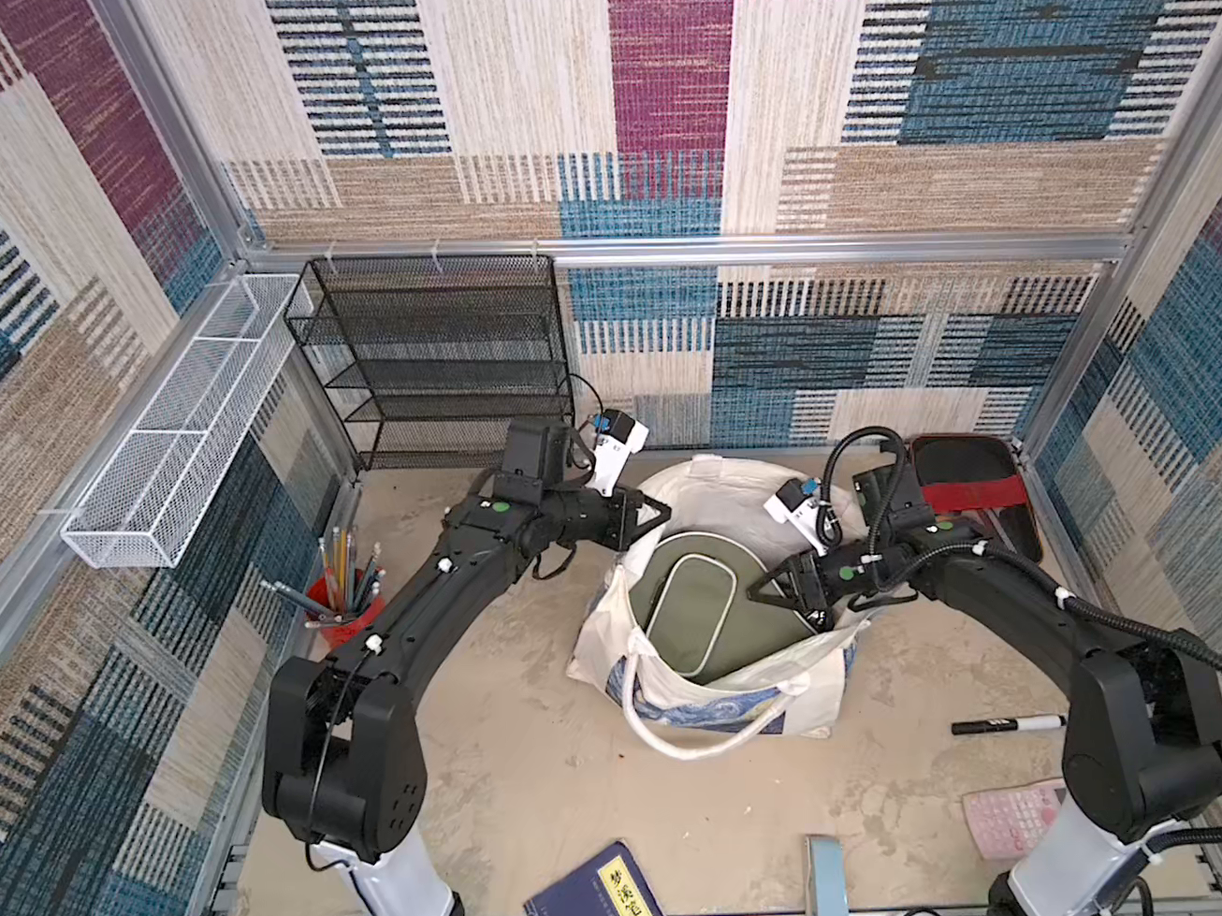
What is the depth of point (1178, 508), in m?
0.918
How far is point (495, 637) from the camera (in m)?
1.009
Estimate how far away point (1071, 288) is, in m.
1.038
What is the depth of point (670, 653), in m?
0.820
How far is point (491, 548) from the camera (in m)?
0.610
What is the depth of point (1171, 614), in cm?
93.3
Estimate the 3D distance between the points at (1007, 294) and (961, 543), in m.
0.579
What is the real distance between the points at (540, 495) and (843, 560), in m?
0.336
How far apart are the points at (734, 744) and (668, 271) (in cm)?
64.7
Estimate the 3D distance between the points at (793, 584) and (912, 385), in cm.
55.4
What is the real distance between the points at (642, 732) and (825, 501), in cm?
32.8
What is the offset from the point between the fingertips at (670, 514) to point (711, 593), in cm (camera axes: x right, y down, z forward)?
4.9, 9.4, -0.3
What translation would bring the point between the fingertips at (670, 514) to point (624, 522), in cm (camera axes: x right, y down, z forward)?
-4.9, 1.0, -9.5
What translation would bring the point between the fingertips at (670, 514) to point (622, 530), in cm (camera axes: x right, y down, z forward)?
-5.1, 1.9, -9.5
